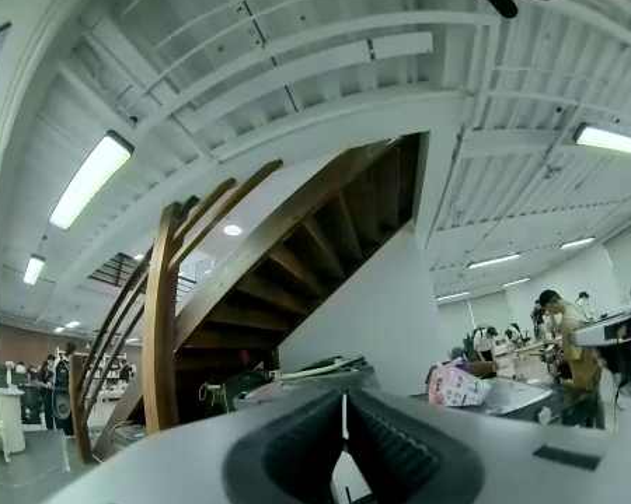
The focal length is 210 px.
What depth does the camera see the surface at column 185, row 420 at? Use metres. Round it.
Approx. 1.31 m.

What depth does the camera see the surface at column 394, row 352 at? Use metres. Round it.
Approx. 1.84 m.

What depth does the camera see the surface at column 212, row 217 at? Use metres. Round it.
Approx. 1.32 m.

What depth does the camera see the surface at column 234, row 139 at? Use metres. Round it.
Approx. 1.35 m.

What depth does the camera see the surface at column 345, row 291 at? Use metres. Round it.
Approx. 2.20 m.

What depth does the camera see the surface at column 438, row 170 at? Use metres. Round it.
Approx. 1.45 m.

